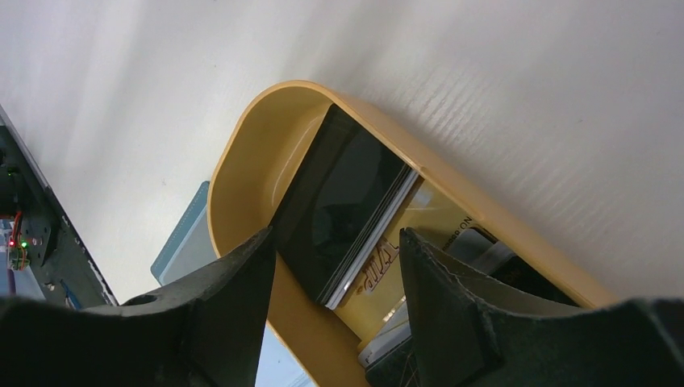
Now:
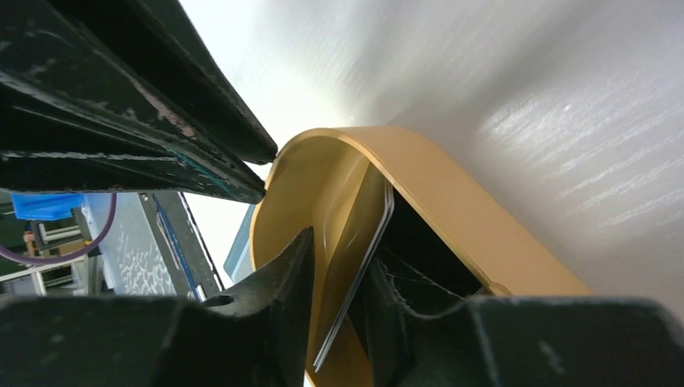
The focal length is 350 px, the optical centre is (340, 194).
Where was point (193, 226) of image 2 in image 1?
[108, 296]
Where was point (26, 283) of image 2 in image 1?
out of view
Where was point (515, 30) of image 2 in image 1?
[318, 66]
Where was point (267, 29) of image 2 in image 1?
[170, 99]
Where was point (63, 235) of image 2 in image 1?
out of view
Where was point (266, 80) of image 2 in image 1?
[172, 136]
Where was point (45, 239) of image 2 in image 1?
out of view
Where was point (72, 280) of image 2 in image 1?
out of view
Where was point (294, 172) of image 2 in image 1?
moved
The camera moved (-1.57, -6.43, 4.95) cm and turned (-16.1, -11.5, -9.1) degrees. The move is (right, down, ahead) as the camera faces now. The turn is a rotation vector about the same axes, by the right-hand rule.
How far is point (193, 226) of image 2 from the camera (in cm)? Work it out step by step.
Same point in image 1: (108, 296)
Lens distortion: small
Without the rotation = (108, 296) rotated by (16.1, 11.5, 9.1) degrees = (199, 162)
Shift in y = 162 - 226 = -64 px
Pixels from centre = 162 - 194 = -32 px
Depth = (focal length * move down - pixels from centre * move ahead) / shift = (350 * (-6.43) - (-32) * 4.95) / (-64) = (-2250.5 - (-158.4)) / (-64) = -2092.1 / (-64) = 32.7 cm
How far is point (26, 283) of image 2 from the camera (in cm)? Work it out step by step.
Same point in image 1: out of view, so can't triangulate
Estimated depth ≈ 298.9 cm
